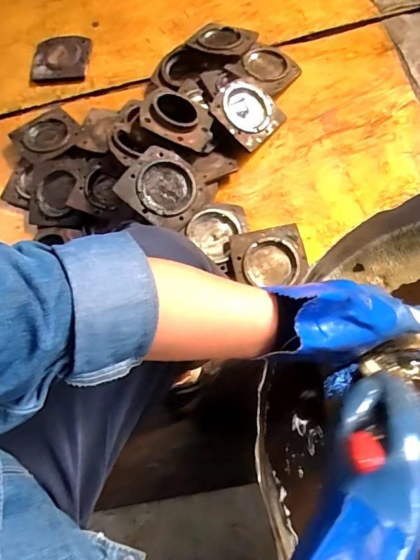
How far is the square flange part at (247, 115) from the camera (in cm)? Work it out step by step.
Opposite edges: (220, 87), (268, 138)
Physical span ≈ 18.0 cm
Apparent span = sqrt((268 - 220)^2 + (138 - 87)^2) = 70 px
Focal length ≈ 420 px
Depth = focal length * physical span / apparent span = 420 * 18.0 / 70 = 108.0 cm
